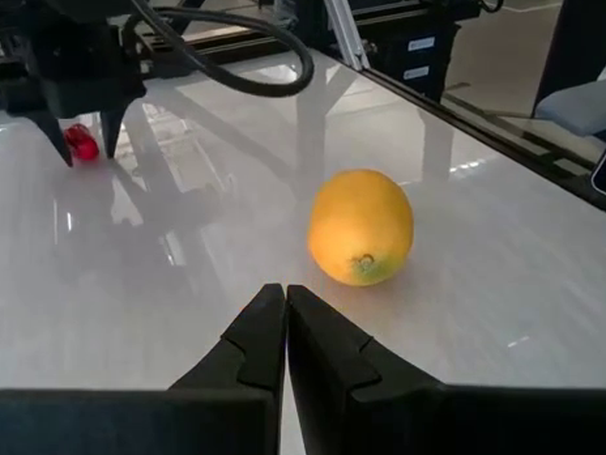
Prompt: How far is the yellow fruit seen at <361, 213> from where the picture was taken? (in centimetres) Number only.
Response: 20.9

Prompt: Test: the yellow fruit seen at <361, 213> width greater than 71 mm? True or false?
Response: False.

